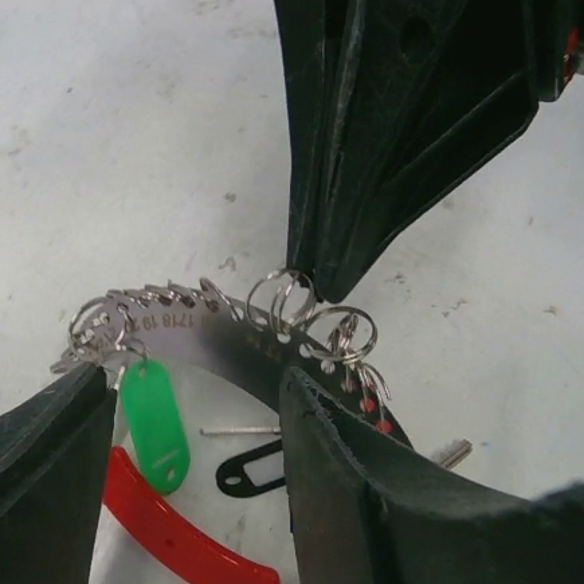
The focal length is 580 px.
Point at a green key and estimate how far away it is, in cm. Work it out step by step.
Location: (149, 406)
Edge pixels: (138, 363), (172, 490)
Size in the image = sqrt((172 - 138)^2 + (490 - 363)^2) = 131 px
Real size: about 4.8 cm
Depth = focal length * real size / size in the image = 580 * 4.8 / 131 = 21.3 cm
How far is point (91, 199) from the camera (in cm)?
27.0
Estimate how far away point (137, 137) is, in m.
0.290
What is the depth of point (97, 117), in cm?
29.3
